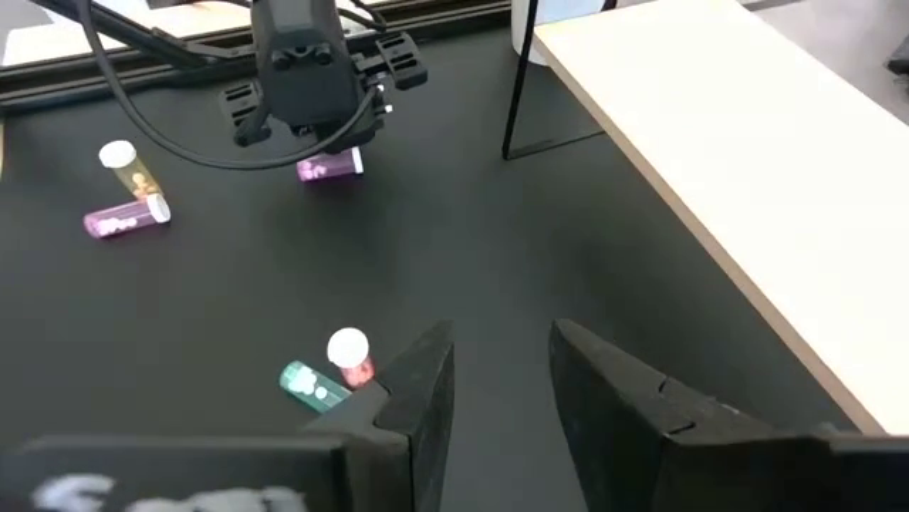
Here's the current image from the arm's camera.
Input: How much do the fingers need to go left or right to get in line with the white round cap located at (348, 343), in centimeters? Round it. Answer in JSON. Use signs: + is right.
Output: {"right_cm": -8}
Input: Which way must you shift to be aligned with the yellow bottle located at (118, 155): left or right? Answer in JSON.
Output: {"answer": "left"}
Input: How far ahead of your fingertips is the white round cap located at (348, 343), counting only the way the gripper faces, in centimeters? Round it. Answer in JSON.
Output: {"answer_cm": 18}
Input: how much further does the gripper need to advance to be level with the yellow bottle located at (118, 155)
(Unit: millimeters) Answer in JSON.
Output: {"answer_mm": 310}
